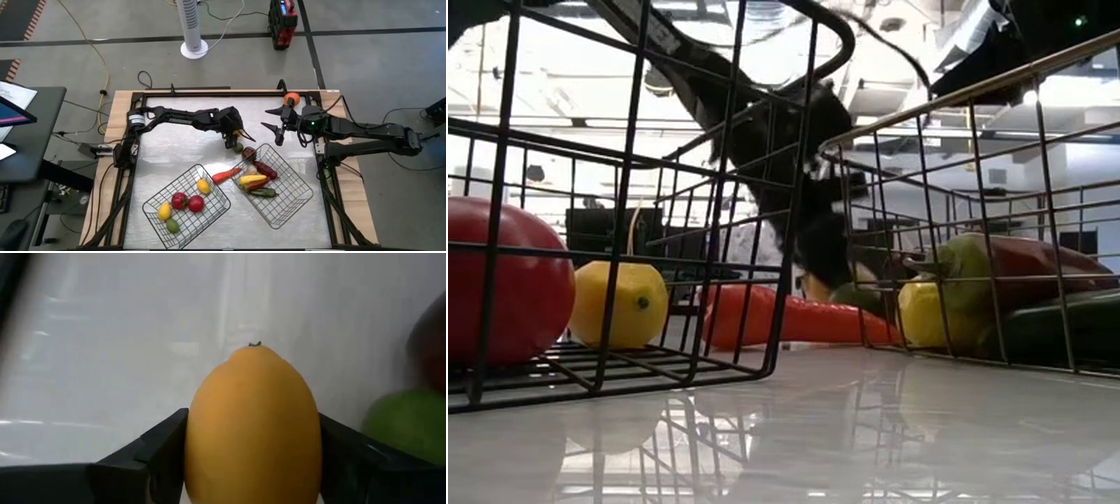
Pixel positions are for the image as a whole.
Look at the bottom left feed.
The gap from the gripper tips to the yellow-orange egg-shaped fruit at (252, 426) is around 37 millimetres.
